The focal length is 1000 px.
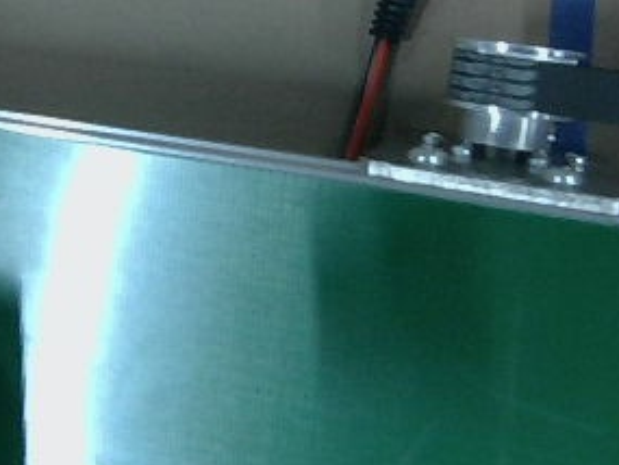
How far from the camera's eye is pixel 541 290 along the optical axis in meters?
0.179

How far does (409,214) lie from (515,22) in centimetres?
8.0

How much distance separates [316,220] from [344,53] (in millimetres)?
75

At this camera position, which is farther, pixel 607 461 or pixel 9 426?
pixel 9 426

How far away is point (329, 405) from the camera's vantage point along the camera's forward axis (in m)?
0.192

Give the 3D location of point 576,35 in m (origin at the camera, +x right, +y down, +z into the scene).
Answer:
(0.064, -0.047, 0.236)

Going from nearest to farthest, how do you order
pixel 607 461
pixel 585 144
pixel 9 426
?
pixel 607 461
pixel 9 426
pixel 585 144

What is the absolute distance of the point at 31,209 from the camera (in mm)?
199

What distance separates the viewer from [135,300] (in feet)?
0.647

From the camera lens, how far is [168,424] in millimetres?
200

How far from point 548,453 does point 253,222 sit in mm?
67

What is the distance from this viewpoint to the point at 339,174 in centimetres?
18.4

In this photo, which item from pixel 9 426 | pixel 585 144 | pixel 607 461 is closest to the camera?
pixel 607 461

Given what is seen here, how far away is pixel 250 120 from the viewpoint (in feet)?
0.839

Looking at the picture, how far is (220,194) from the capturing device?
19.0 cm

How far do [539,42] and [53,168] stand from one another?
118 mm

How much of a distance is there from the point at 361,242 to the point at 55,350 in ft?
0.217

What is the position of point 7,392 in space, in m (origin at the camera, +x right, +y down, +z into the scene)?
(-0.061, 0.032, 0.206)

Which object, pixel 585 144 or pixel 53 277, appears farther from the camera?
pixel 585 144

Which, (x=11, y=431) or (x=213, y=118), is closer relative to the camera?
(x=11, y=431)

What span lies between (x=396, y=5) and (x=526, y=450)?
4.21 inches

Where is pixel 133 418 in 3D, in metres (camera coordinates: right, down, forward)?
(-0.035, 0.036, 0.201)

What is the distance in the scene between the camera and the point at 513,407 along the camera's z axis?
184mm
